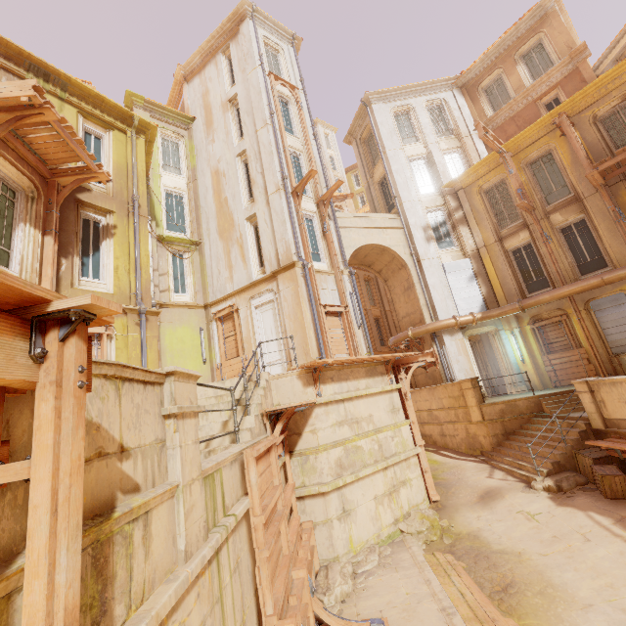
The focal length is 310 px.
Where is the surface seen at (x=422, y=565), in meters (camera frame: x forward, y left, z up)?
(7.23, -2.52, -5.84)

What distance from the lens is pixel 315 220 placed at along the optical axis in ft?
51.4

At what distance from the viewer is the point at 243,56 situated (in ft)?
57.3

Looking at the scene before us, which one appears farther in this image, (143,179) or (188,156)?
(188,156)

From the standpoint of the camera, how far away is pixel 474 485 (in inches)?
428

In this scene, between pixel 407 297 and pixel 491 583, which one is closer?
pixel 491 583

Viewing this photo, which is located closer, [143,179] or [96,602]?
[96,602]

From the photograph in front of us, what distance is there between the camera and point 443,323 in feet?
52.3

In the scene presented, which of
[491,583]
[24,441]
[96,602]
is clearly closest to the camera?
[24,441]

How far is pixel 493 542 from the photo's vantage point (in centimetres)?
804

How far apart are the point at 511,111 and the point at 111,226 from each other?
22.3m

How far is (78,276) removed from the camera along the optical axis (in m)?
9.91

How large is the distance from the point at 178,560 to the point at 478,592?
6565 mm

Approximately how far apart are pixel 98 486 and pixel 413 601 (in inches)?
275

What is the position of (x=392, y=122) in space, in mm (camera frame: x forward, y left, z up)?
(20484, -5217, 12451)

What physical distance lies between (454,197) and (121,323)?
1848cm

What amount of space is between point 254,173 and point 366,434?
13.0 metres

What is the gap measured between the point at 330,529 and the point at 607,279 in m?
14.2

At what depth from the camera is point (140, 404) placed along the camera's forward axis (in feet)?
8.74

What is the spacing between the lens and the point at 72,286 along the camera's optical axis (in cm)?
960

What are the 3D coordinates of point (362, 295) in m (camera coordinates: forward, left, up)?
(28.02, -4.42, 1.53)

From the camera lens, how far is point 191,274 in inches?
640

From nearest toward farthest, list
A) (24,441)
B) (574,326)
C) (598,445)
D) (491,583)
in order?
(24,441) → (491,583) → (598,445) → (574,326)
